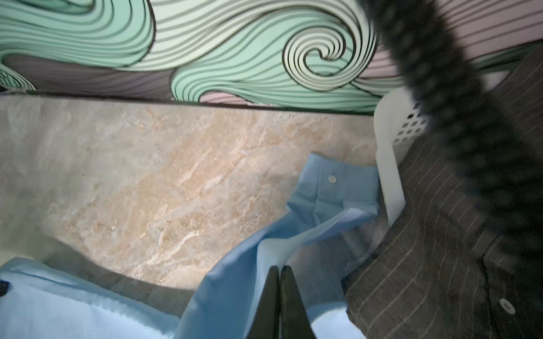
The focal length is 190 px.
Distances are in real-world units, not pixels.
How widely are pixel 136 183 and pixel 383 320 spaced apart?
0.38 m

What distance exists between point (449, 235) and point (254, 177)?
24.7cm

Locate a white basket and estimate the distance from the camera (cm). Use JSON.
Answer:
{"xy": [390, 181], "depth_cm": 17.4}

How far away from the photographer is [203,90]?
0.35 meters

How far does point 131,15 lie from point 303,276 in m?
0.39

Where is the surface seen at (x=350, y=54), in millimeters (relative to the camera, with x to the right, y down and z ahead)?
(92, -135, 244)

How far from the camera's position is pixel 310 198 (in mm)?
253

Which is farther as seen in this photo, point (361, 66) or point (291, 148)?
point (291, 148)

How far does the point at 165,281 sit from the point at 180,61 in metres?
0.31

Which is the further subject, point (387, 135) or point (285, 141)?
point (285, 141)

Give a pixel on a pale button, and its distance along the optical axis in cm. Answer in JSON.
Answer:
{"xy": [331, 178], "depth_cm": 25.3}

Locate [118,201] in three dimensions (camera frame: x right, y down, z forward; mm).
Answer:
(-265, 54, 315)

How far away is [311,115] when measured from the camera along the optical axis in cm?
32.0

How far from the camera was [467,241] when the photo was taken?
0.21 meters

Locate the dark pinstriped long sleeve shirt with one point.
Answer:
[440,264]

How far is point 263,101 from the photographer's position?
0.34 m

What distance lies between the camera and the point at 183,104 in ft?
1.18

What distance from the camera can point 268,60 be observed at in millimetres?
271

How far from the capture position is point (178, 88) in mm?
352
